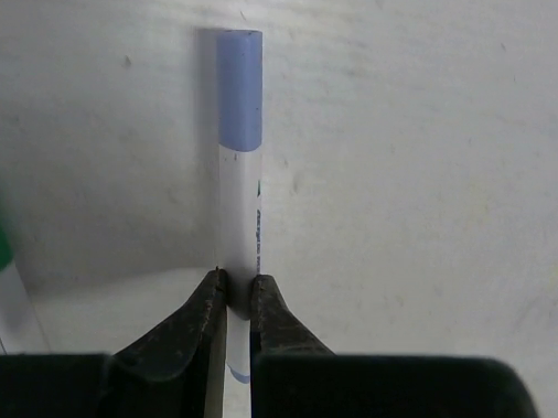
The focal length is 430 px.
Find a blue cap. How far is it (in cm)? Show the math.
Pixel: (238, 57)
Edges: (239, 30), (239, 150)
Apparent size = 150 - 30 = 120 px
Real size ≈ 3.1 cm
Depth = focal length · real size / apparent size = 430 · 3.1 / 120 = 11.1 cm
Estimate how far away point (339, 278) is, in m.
0.185
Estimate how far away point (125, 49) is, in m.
0.119
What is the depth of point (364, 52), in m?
0.142
